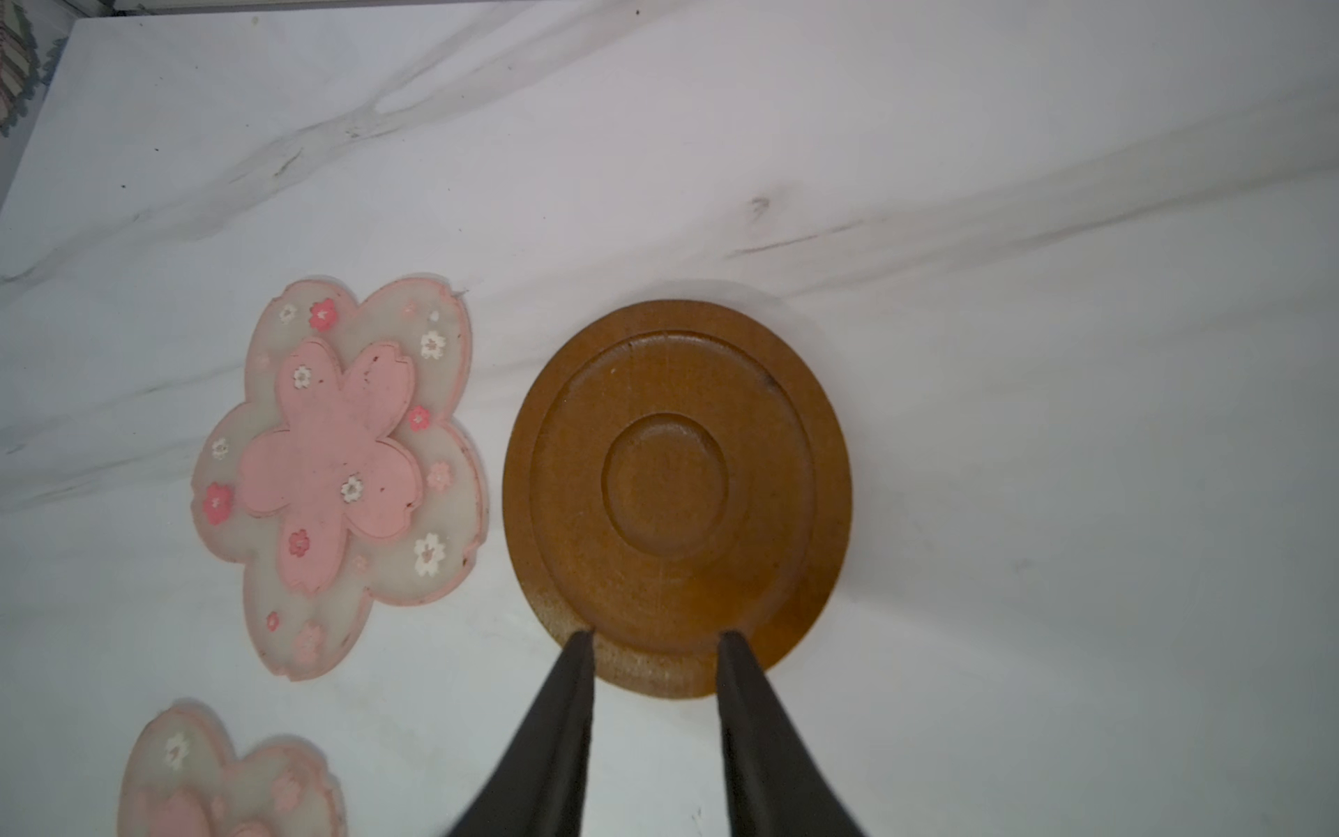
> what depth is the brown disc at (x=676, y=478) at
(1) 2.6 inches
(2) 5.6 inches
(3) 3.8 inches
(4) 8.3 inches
(2) 5.6 inches
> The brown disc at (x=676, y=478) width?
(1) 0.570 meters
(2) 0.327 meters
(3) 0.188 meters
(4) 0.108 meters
(4) 0.108 meters
